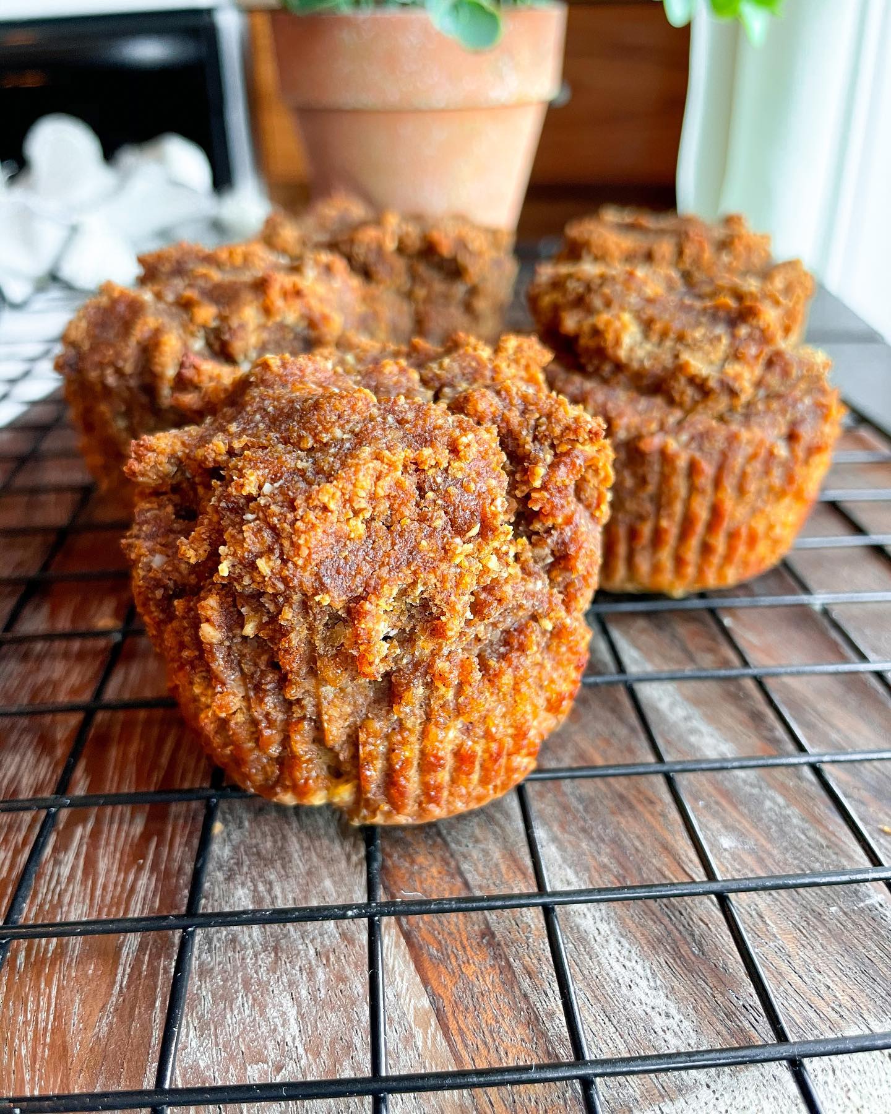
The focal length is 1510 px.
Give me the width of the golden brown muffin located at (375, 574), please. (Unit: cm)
6.8 centimetres

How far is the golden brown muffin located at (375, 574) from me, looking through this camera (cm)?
19.8 centimetres

